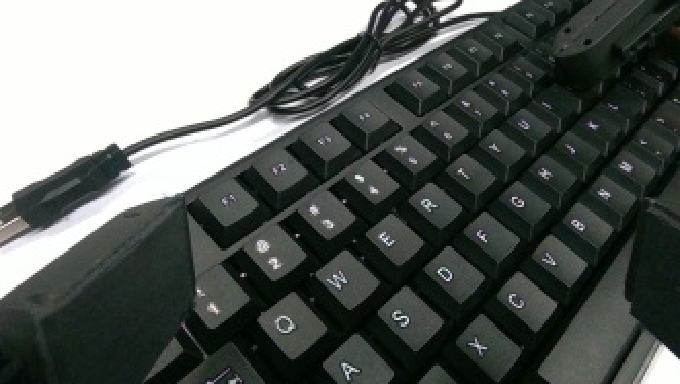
Which is closer: the USB plug seen at x=13, y=214, the keys seen at x=411, y=296? The keys
I want to know how far the point at x=662, y=329 is from the camera. In millimeters, please. Roughly is fine. Approximately 73 mm
Check whether the point at x=662, y=66 lies at a greater depth than the point at x=274, y=354. Yes or no? Yes
Tell which is farther away: the point at x=370, y=267 or the point at x=317, y=70. The point at x=317, y=70
quick q: the point at x=192, y=99 under 80 mm from the cam? Yes or no? No
